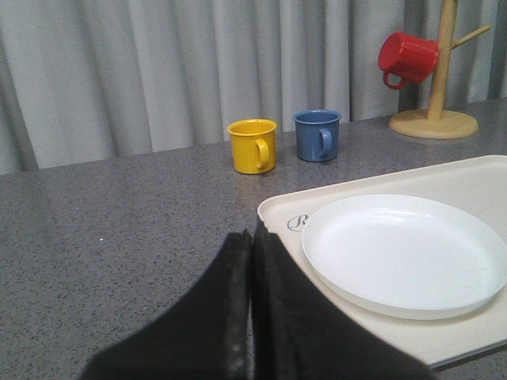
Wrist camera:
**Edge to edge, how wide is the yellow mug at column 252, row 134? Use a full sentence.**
Edge to edge, the yellow mug at column 252, row 134 spans 6.7 cm.

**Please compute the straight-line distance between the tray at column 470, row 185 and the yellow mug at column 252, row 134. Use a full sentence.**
The tray at column 470, row 185 and the yellow mug at column 252, row 134 are 30.4 cm apart.

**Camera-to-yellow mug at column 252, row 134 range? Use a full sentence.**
Looking through the camera, the yellow mug at column 252, row 134 is about 57.6 cm away.

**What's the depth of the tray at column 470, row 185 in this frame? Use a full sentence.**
The estimated depth of the tray at column 470, row 185 from the camera is 51.8 cm.

